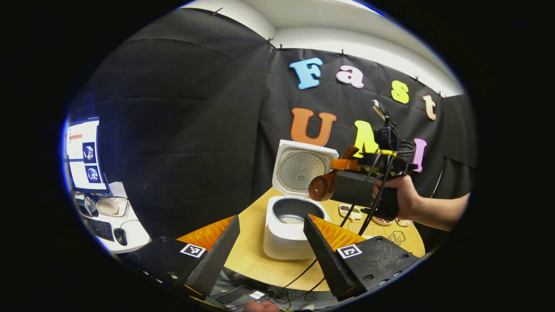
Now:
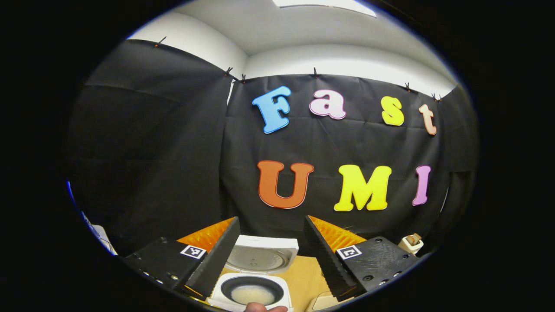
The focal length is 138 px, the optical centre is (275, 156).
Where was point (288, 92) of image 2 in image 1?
[320, 63]
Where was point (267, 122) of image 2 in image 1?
[302, 81]
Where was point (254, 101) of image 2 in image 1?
[291, 65]
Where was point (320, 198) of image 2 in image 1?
[339, 141]
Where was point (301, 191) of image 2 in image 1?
[325, 134]
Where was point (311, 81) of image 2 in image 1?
[338, 58]
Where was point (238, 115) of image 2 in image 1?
[276, 73]
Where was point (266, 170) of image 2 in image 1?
[298, 115]
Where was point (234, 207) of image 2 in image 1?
[266, 146]
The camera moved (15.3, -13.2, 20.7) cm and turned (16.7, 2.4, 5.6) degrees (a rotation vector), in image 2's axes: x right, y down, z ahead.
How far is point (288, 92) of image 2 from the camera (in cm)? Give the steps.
Match in image 1: (320, 63)
Lens distortion: too large to triangulate
Depth ≈ 79.1 cm
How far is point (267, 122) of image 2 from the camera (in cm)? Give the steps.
Match in image 1: (302, 81)
Lens distortion: too large to triangulate
Depth ≈ 79.4 cm
